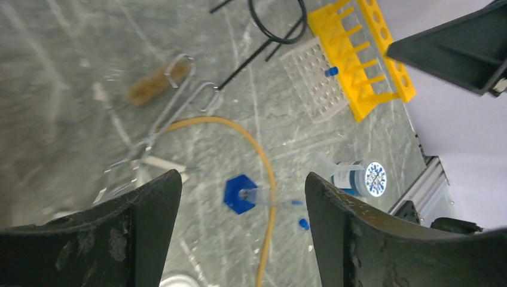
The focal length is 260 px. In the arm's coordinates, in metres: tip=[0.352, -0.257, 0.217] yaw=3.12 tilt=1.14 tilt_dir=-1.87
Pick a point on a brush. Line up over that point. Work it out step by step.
Brush: pixel (148, 88)
Where the gripper would land: (164, 182)
Offset right in the image ≈ -0.028 m
Offset up in the image ≈ 0.115 m
Image right, in the arm's axes = (cos(yaw), sin(yaw)) = (cos(3.12), sin(3.12)) = (-1.000, 0.022)
Image up, in the arm's axes = (-sin(yaw), cos(yaw)) = (-0.022, -1.000)
Move = offset right × image right + offset up × image up = -0.028 × (-1.000, 0.022) + 0.115 × (-0.022, -1.000) = (0.025, -0.116) m
Target = tip + move = (0.352, -0.257) + (0.025, -0.116) = (0.377, -0.373) m
Distance to move = √(0.025² + (-0.116)²) = 0.119 m
Already lined up (within 0.02 m)? 0.119 ≥ 0.02, so no
